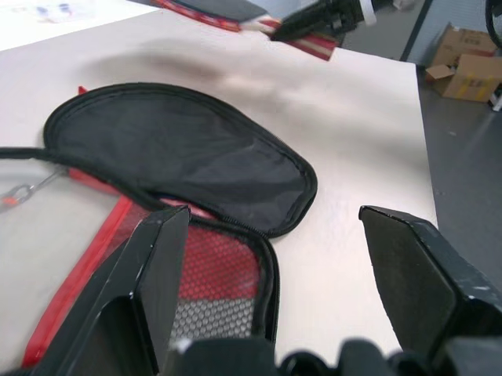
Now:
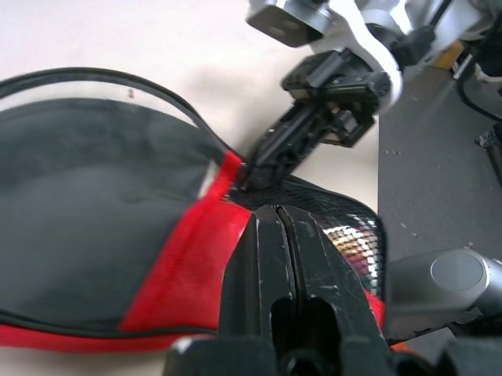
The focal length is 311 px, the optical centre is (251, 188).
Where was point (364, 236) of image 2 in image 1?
hidden
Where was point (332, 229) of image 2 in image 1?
hidden
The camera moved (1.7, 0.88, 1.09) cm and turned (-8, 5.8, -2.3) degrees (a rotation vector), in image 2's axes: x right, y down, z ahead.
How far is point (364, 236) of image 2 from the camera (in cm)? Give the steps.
Match in image 1: hidden, so can't triangulate
Estimated depth: about 19.7 cm
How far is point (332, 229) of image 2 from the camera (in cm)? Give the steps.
Match in image 1: hidden, so can't triangulate
Estimated depth: about 19.0 cm
